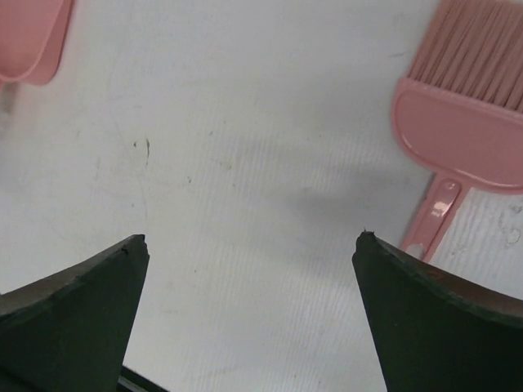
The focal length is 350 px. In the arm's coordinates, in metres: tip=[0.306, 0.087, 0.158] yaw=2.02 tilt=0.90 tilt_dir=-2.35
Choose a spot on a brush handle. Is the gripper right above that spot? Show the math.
Brush handle: at (447, 192)
Going straight down, the gripper lands at: (322, 213)
Gap right in the picture ≈ 0.087 m
Gap up in the picture ≈ 0.018 m
Picture right, in the arm's axes = (cos(yaw), sin(yaw)) = (cos(2.02), sin(2.02)) = (-0.434, 0.901)
Picture up, in the arm's axes = (-sin(yaw), cos(yaw)) = (-0.901, -0.434)
Move = gap right · picture right + gap up · picture up = 0.087 · (-0.434, 0.901) + 0.018 · (-0.901, -0.434) = (-0.054, 0.071) m
Goal = tip + move = (0.306, 0.087) + (-0.054, 0.071) = (0.252, 0.158) m
Length of the move = √((-0.054)² + 0.071²) = 0.089 m
Lined up (within 0.02 m)? 0.089 ≥ 0.02, so no
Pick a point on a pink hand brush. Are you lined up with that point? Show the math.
Pink hand brush: at (497, 98)
Going straight down, the gripper lands at: (322, 213)
Gap right in the picture ≈ 0.115 m
Gap up in the picture ≈ 0.079 m
Picture right, in the arm's axes = (cos(yaw), sin(yaw)) = (cos(2.02), sin(2.02)) = (-0.434, 0.901)
Picture up, in the arm's axes = (-sin(yaw), cos(yaw)) = (-0.901, -0.434)
Move = gap right · picture right + gap up · picture up = 0.115 · (-0.434, 0.901) + 0.079 · (-0.901, -0.434) = (-0.121, 0.069) m
Goal = tip + move = (0.306, 0.087) + (-0.121, 0.069) = (0.185, 0.156) m
Length of the move = √((-0.121)² + 0.069²) = 0.139 m
Lined up (within 0.02 m)? 0.139 ≥ 0.02, so no
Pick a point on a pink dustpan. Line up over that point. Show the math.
Pink dustpan: at (11, 37)
Going straight down, the gripper lands at: (322, 213)
Gap right in the picture ≈ -0.360 m
Gap up in the picture ≈ 0.191 m
Picture right, in the arm's axes = (cos(yaw), sin(yaw)) = (cos(2.02), sin(2.02)) = (-0.434, 0.901)
Picture up, in the arm's axes = (-sin(yaw), cos(yaw)) = (-0.901, -0.434)
Move = gap right · picture right + gap up · picture up = -0.360 · (-0.434, 0.901) + 0.191 · (-0.901, -0.434) = (-0.016, -0.407) m
Goal = tip + move = (0.306, 0.087) + (-0.016, -0.407) = (0.290, -0.320) m
Length of the move = √((-0.016)² + (-0.407)²) = 0.407 m
Lined up before the move (within 0.02 m)? 0.407 ≥ 0.02, so no
